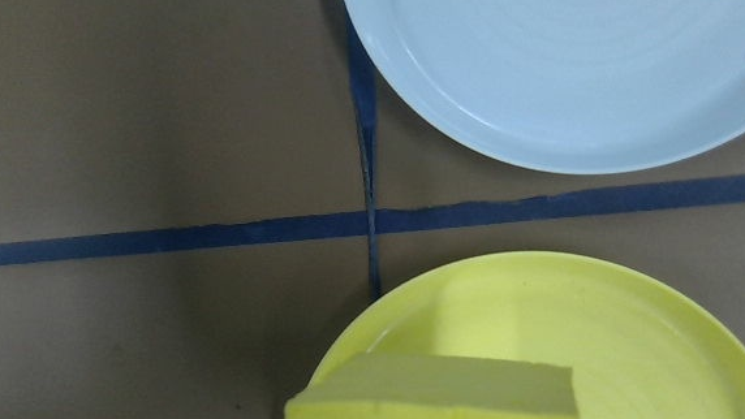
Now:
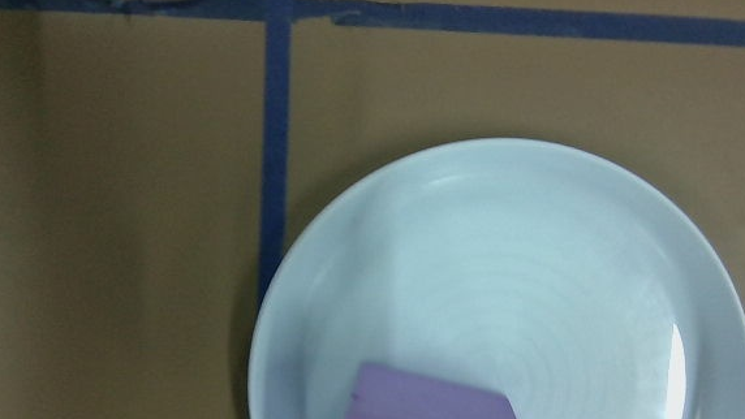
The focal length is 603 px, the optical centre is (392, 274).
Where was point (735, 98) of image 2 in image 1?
out of view
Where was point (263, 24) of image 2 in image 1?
out of view
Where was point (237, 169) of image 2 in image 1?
out of view
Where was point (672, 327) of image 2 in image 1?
out of view
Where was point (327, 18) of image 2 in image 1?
out of view
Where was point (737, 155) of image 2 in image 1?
out of view
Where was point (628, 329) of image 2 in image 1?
out of view
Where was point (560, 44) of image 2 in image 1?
out of view
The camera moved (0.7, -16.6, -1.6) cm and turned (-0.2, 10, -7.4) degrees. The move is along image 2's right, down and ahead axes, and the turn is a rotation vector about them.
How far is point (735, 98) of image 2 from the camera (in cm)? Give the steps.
Same point in image 1: out of view, so can't triangulate
Estimated depth ≈ 22.8 cm
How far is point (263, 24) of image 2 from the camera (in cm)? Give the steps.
Same point in image 1: out of view, so can't triangulate
Estimated depth ≈ 23.2 cm
